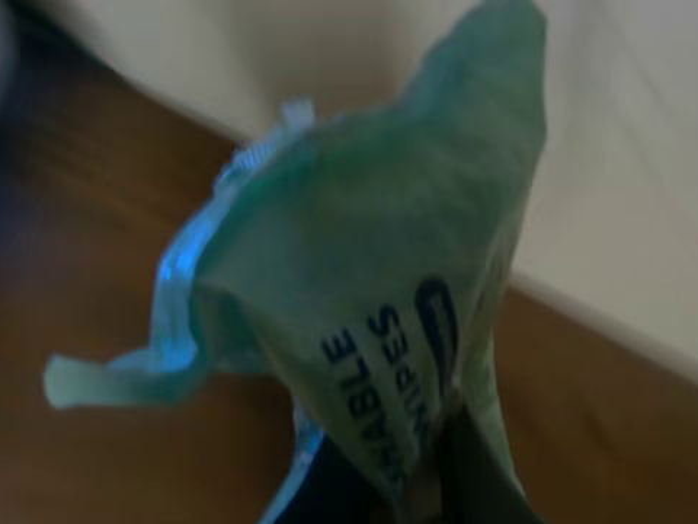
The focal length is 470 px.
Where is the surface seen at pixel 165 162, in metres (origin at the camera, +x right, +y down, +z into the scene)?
(-0.087, -0.048, 0.233)

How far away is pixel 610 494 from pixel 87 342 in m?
0.350

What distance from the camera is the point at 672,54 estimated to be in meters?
0.143

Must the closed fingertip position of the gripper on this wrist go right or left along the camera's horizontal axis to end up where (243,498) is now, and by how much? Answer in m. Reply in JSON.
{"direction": "left", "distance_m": 0.055}

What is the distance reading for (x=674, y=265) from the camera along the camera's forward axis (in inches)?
10.26

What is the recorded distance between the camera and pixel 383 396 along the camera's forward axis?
68 mm

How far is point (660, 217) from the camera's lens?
0.725 ft

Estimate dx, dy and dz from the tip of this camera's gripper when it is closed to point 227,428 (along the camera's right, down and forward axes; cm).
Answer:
(-6.3, 4.1, 12.5)

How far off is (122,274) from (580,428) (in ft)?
1.022

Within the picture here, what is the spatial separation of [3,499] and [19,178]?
12.3 centimetres

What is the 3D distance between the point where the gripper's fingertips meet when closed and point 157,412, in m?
0.147

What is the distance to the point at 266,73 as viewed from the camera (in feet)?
0.651

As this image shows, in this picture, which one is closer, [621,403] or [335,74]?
[335,74]

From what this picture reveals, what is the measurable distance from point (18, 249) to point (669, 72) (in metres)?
0.251

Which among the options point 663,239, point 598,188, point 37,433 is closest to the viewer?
point 37,433

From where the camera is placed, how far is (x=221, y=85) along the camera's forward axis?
0.214 m

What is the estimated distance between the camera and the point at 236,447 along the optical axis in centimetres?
21.9

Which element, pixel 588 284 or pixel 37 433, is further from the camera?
pixel 588 284

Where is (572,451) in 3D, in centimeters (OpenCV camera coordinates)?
(15.7, 13.4, 31.8)

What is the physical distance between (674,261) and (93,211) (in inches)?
11.85

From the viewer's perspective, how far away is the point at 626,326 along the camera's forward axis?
0.361 meters

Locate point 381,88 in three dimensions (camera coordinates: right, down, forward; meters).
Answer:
(0.014, -0.070, 0.190)

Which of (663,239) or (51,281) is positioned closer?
(51,281)

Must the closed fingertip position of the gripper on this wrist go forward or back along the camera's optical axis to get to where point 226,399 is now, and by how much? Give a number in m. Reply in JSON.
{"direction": "forward", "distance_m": 0.127}

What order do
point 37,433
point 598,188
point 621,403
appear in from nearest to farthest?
1. point 37,433
2. point 598,188
3. point 621,403

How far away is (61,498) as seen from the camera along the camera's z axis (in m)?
0.187

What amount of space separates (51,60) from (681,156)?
27.4cm
